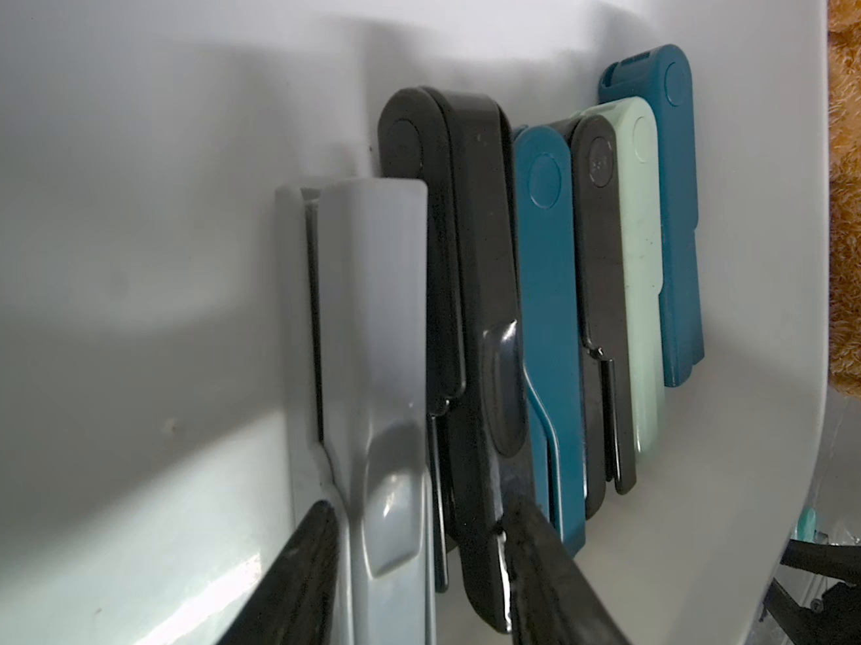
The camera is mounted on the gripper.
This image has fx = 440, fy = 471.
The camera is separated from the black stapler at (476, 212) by 4 inches.
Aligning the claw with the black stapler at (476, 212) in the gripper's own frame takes 1 inch right and 2 inches up.
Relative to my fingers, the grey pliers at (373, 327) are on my left.
